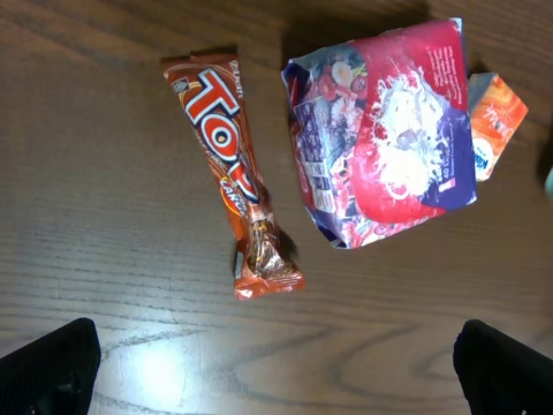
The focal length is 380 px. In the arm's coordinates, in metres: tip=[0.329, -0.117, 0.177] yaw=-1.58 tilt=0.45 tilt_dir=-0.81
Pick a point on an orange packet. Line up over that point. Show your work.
Orange packet: pixel (202, 76)
Where the gripper would land: (191, 217)
Offset right in the picture ≈ 0.006 m
Offset up in the picture ≈ 0.093 m
Picture right, in the arm's axes = (cos(yaw), sin(yaw)) = (cos(-1.58), sin(-1.58)) = (-0.009, -1.000)
Picture up, in the arm's axes = (-sin(yaw), cos(yaw)) = (1.000, -0.009)
Move = offset right · picture right + offset up · picture up = 0.006 · (-0.009, -1.000) + 0.093 · (1.000, -0.009) = (0.093, -0.007) m
Goal = tip + move = (0.329, -0.117) + (0.093, -0.007) = (0.422, -0.124) m
Distance to move = √(0.093² + (-0.007)²) = 0.093 m
Already lined up (within 0.02 m)? 0.093 ≥ 0.02, so no
